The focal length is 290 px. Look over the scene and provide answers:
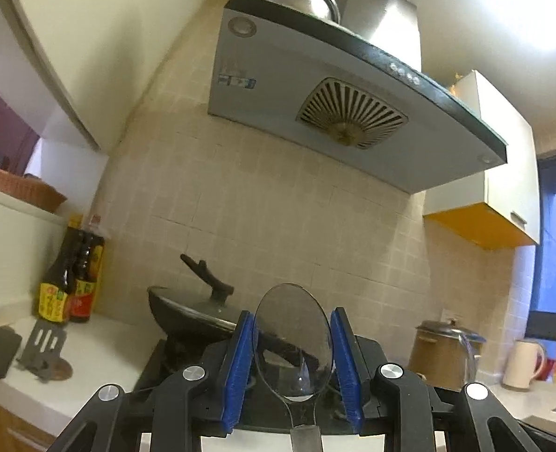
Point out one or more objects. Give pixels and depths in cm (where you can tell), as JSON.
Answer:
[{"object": "metal spoon", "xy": [293, 342]}, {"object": "white counter", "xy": [117, 359], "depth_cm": 49.2}, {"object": "spatula", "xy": [45, 349]}, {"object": "range hood", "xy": [341, 111], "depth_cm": 79.4}]

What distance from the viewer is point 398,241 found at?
1091mm

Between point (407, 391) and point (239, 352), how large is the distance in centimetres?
5.6

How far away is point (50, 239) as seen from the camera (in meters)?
0.57

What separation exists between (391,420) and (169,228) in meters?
0.90

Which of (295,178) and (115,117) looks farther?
(295,178)

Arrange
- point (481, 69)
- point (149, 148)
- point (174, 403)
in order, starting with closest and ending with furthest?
point (174, 403) → point (149, 148) → point (481, 69)

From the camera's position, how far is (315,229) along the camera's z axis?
1.00m

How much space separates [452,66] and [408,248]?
3.518 feet

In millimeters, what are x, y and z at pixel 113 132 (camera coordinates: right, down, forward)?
(-535, -311, 791)

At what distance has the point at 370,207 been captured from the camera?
1.08 meters

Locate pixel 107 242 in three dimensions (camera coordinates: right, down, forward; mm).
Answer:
(-552, 43, 810)

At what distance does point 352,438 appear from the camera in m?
0.40

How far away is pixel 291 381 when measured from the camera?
0.369ft

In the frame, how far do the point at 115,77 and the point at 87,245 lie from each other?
1.530ft

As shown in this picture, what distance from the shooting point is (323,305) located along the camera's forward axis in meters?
0.97

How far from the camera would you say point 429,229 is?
1.15 m

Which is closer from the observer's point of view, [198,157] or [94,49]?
[94,49]
